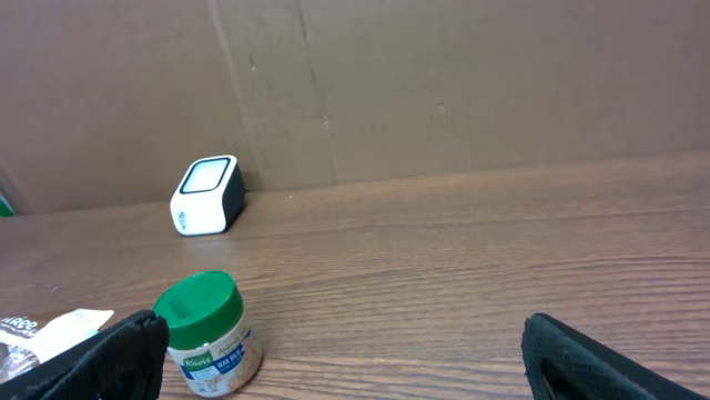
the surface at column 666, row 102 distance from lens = 504 millimeters
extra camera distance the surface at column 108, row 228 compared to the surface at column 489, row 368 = 387 millimeters
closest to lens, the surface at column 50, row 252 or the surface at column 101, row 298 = The surface at column 101, row 298
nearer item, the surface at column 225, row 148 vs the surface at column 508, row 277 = The surface at column 508, row 277
